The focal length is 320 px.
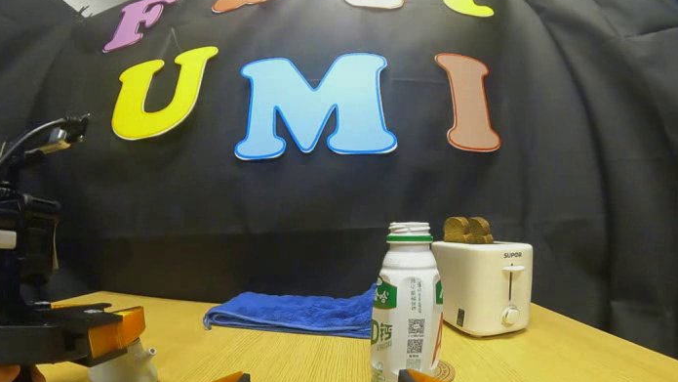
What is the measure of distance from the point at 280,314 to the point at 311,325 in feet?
0.192

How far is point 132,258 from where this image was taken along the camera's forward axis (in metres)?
0.643

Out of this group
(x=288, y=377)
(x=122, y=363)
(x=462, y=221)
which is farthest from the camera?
(x=462, y=221)

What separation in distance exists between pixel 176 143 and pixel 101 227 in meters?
0.322

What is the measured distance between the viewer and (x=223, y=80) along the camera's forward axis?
2.309 feet

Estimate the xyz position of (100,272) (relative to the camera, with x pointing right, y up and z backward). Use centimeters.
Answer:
(-63.3, -21.3, -62.3)

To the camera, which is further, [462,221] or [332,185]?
[332,185]

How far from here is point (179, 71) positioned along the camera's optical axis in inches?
28.69

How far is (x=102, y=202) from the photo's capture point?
653 millimetres

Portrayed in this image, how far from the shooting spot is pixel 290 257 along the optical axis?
2.099ft

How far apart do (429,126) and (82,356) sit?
0.731m

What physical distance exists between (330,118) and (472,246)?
423 millimetres

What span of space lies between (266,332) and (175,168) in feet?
1.574

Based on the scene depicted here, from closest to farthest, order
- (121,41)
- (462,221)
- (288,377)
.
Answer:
1. (288,377)
2. (462,221)
3. (121,41)

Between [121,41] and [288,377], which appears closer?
[288,377]

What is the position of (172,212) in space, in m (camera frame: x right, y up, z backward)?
(-0.389, -0.044, -0.654)

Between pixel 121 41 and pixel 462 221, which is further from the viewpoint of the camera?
pixel 121 41

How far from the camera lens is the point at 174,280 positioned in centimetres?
64.0

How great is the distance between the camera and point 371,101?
2.241 ft

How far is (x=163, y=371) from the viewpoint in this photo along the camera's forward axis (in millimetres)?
272

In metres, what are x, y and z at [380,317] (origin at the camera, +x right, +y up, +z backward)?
(0.037, -0.118, -0.238)

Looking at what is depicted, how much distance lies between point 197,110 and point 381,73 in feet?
1.484

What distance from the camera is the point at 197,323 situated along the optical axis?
0.476 meters
